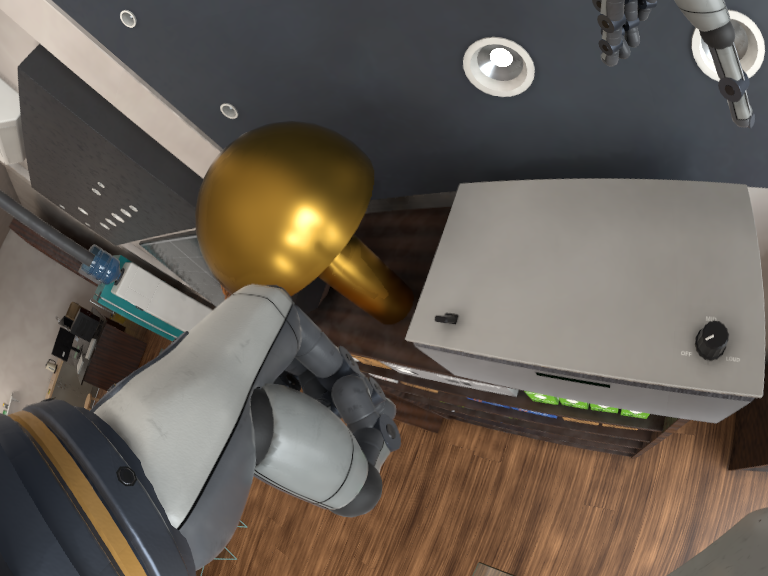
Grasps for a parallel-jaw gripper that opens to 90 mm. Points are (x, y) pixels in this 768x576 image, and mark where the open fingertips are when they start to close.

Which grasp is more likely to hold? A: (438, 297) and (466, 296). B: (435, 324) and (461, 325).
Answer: B

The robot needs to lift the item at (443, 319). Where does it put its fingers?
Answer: [[427, 321], [472, 319]]

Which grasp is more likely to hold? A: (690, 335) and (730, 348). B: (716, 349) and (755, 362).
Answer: A

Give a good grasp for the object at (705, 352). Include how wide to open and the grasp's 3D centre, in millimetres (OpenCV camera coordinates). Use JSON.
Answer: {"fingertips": [[691, 328], [729, 358]], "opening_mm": 54, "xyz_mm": [322, 54, 263]}

